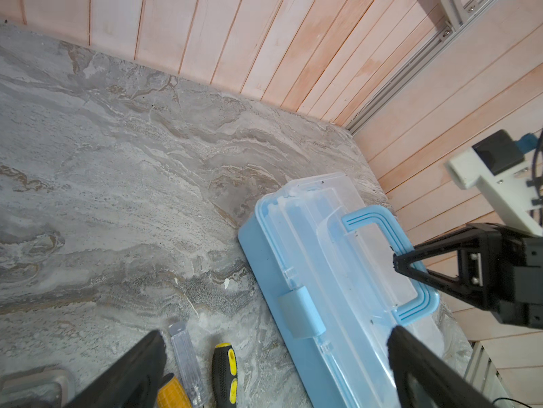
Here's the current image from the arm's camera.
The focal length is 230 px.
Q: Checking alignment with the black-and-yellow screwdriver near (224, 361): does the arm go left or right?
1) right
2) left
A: 2
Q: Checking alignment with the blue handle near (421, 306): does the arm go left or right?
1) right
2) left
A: 1
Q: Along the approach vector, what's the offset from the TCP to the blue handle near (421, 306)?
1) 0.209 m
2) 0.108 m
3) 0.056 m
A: 2
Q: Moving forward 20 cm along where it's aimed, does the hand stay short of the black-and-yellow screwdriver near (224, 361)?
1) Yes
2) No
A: 2
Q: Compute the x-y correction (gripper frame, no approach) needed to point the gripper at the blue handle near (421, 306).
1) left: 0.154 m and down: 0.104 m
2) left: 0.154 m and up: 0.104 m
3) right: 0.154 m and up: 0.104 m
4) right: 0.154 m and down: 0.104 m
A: 4
